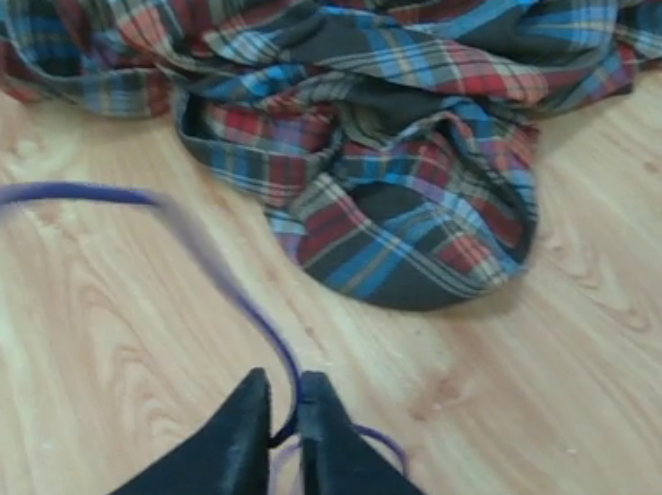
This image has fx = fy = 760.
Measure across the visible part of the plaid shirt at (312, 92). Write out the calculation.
True size ≈ 34.2 cm
Endpoints: (7, 92), (615, 92)
Size in the image = 615 - 7 = 608 px
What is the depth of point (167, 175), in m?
0.419
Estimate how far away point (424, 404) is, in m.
0.336
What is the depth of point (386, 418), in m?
0.334
